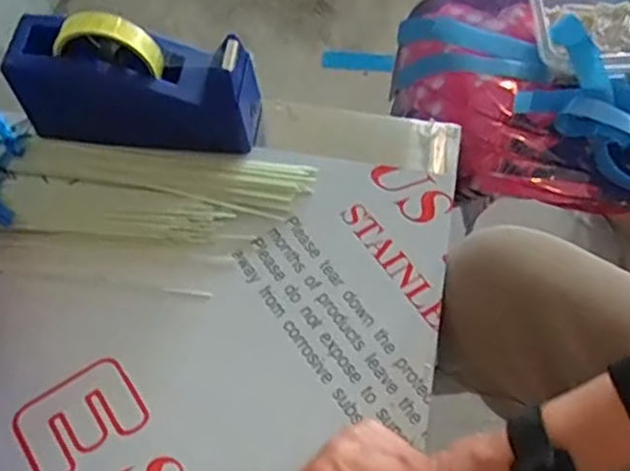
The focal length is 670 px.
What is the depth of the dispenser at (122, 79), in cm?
58.9
